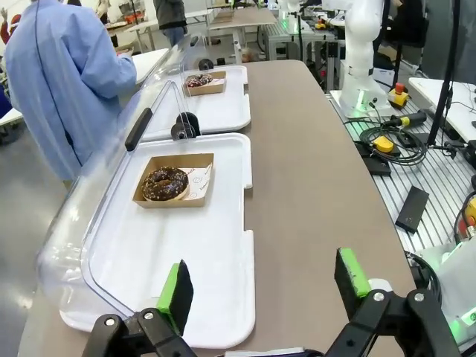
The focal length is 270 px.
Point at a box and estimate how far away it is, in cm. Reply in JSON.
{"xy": [198, 178], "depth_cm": 54.2}
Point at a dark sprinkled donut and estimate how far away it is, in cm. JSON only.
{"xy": [201, 79], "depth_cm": 86.0}
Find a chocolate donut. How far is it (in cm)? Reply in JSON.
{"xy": [166, 184], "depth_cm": 50.2}
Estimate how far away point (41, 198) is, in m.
1.881
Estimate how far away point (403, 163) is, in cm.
69.0
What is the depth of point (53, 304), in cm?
35.6
